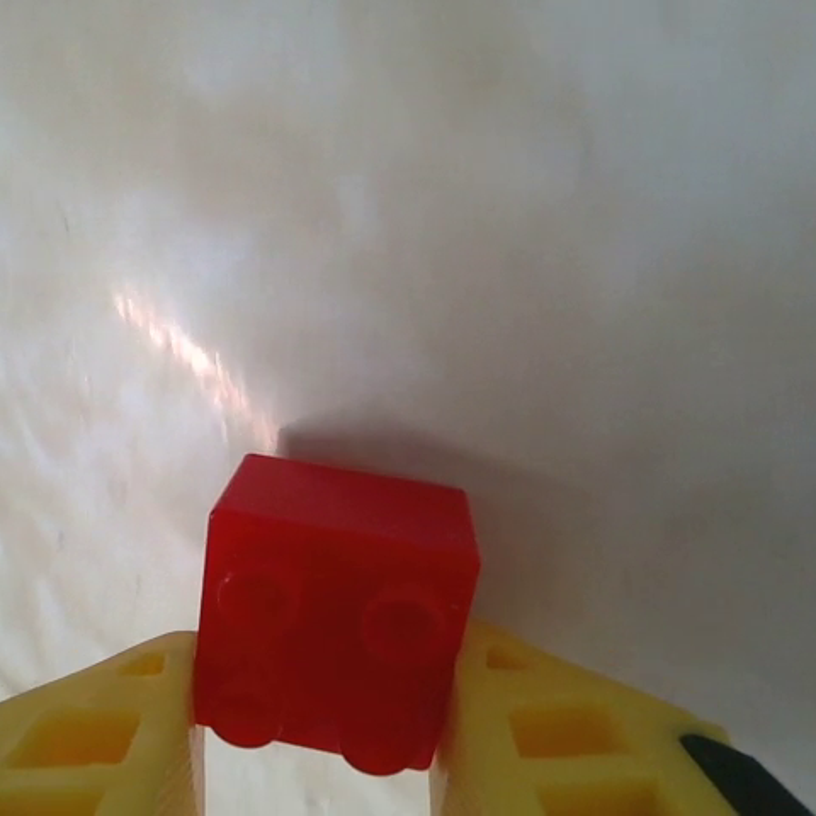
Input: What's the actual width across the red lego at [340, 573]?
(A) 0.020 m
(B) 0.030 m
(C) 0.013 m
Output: B
